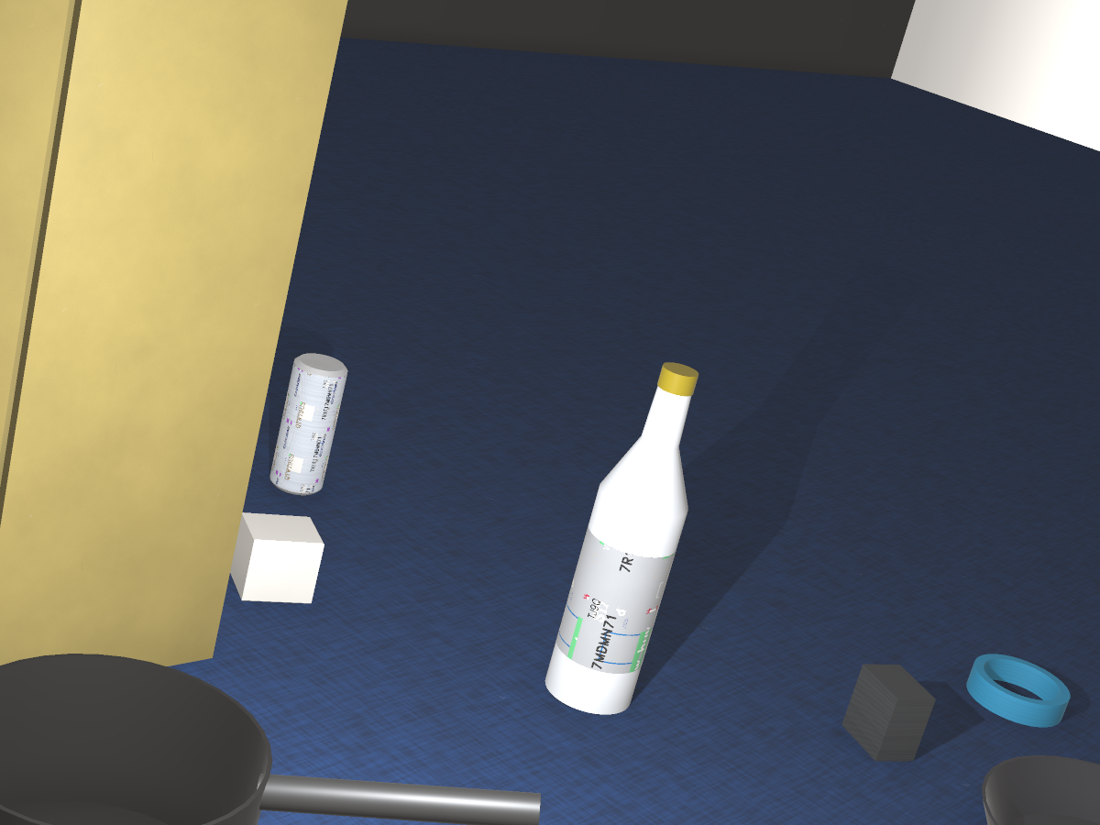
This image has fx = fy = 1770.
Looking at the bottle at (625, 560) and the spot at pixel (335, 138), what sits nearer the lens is the bottle at (625, 560).
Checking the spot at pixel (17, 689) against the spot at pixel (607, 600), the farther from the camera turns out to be the spot at pixel (607, 600).
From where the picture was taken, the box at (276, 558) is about 152 cm away.
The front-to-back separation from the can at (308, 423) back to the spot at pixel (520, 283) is 93 cm.
